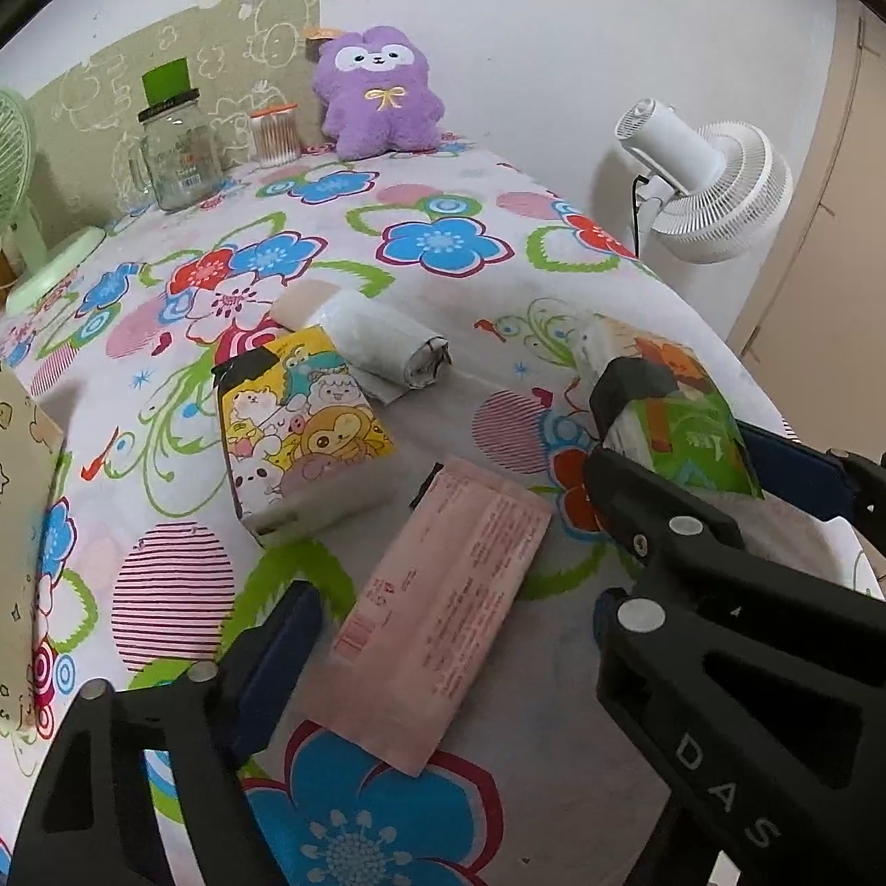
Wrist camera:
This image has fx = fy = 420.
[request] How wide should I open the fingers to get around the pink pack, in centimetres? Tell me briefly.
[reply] 3.8 cm
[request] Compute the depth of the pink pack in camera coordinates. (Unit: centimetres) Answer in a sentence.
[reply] I'd say 10.6 cm.
